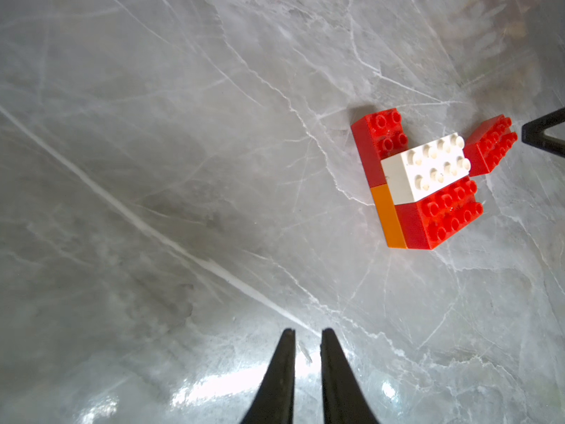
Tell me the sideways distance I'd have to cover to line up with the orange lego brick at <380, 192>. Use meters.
right by 0.056 m
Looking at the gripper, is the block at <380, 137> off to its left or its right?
right
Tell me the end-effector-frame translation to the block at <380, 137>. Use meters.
right by 0.054 m, up by 0.053 m, forward by 0.116 m
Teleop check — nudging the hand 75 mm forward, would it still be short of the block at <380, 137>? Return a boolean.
true
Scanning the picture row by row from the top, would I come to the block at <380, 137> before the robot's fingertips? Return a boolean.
true
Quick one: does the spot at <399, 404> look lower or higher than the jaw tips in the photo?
lower
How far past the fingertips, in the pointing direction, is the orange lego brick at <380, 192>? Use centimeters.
10.5 cm
